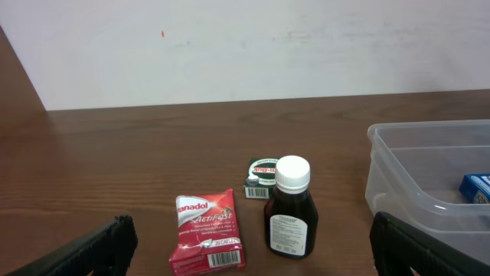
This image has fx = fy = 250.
Q: lateral offset of the white cap from the end effector's fingertips. No need to be exact. Estimate: 4 cm right.
How far to go forward till I'm level with the container at pixel (426, 153)? No need to be exact. 19 cm.
Is the container at pixel (426, 153) to your left, gripper-wise? (Y/N) N.
Robot self-check: advance 17 cm in gripper direction; still short of the white cap? (Y/N) N.
In the wrist camera image, what side-to-side and up-down translation aligns the tool tip with the red Panadol pack? No need to be exact. Move 4 cm left and 13 cm down to align with the red Panadol pack.
